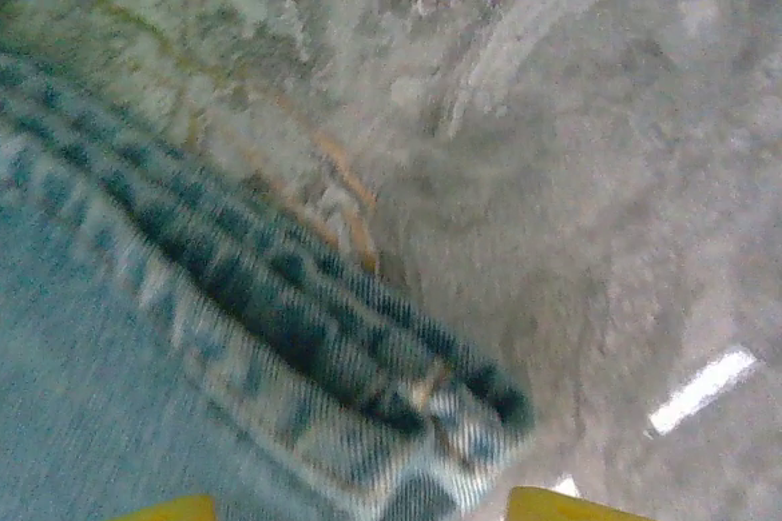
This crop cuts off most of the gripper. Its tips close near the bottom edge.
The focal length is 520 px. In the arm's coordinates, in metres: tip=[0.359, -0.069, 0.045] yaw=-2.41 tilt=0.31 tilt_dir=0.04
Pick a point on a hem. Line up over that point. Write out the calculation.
Hem: pixel (368, 386)
Where the gripper would land: (368, 500)
Gap right in the picture ≈ 0.000 m
Gap up in the picture ≈ 0.021 m
Picture right, in the arm's axes = (cos(yaw), sin(yaw)) = (cos(-2.41), sin(-2.41)) = (-0.744, -0.668)
Picture up, in the arm's axes = (-sin(yaw), cos(yaw)) = (0.668, -0.744)
Move = gap right · picture right + gap up · picture up = 0.000 · (-0.744, -0.668) + 0.021 · (0.668, -0.744) = (0.014, -0.016) m
New position = tip + move = (0.359, -0.069) + (0.014, -0.016) = (0.373, -0.085) m
Length of the move = √(0.014² + (-0.016)²) = 0.021 m
Lined up before moving (within 0.02 m)? 0.021 ≥ 0.02, so no
